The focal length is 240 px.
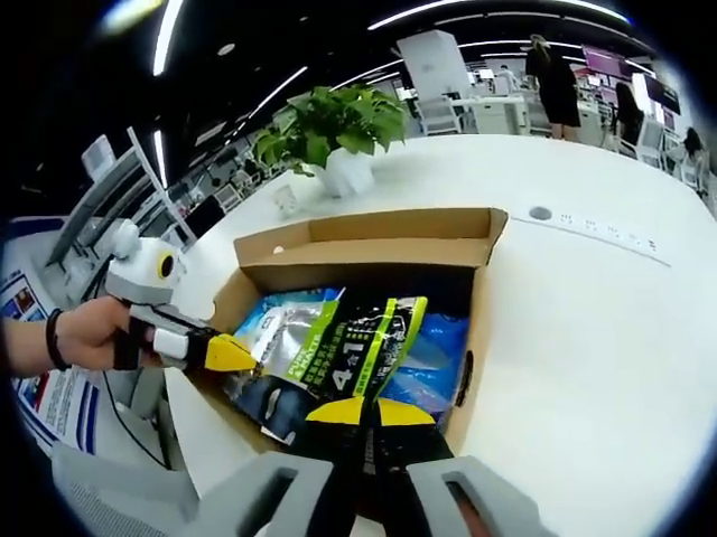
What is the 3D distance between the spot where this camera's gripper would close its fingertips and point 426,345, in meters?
0.039

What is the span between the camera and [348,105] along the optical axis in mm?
380

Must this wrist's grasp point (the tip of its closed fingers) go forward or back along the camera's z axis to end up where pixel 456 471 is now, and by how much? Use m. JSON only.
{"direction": "back", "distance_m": 0.080}

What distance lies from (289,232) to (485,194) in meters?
0.351

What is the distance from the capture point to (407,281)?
0.178 m

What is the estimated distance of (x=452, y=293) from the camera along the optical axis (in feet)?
0.535

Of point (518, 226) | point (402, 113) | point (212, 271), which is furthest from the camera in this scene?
point (212, 271)

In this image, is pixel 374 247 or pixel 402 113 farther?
pixel 402 113

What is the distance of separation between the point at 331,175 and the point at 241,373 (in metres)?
0.499

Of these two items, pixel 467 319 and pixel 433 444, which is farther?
pixel 467 319

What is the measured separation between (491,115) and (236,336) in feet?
10.193

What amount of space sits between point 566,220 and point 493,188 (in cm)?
16.3

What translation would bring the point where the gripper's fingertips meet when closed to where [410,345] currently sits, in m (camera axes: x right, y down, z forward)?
(0.014, -0.021, 0.012)

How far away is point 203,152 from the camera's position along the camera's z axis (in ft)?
13.459

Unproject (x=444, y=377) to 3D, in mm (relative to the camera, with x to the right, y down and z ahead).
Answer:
(46, 55, 133)

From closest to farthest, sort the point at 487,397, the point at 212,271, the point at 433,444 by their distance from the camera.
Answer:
the point at 433,444 → the point at 487,397 → the point at 212,271

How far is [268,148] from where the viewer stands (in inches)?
18.21

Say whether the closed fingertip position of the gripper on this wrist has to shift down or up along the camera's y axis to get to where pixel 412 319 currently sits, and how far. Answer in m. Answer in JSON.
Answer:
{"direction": "up", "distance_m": 0.036}

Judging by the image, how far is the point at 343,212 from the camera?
51.1 cm

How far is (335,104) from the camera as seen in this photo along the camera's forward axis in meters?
0.402

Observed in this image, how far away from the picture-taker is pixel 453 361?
0.138 meters

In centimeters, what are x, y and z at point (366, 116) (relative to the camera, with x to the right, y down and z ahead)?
(-0.5, -34.9, 39.0)

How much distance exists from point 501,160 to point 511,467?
0.617 metres

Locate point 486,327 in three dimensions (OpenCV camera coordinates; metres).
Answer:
(0.112, 0.037, 0.205)

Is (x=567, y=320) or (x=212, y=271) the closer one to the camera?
(x=567, y=320)

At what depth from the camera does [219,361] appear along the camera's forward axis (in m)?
0.164

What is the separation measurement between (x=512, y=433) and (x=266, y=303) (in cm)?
31.5
